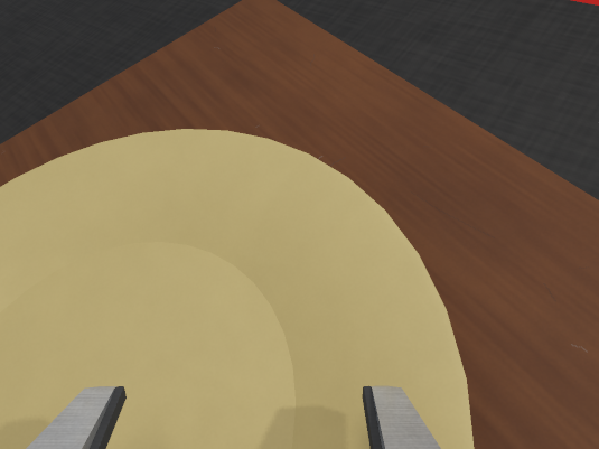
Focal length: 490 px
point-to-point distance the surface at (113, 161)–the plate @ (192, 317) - 8.7cm
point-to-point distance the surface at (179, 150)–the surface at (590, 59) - 18.7cm
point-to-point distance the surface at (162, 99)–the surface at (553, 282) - 20.8cm
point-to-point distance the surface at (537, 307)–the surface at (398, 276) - 4.7cm
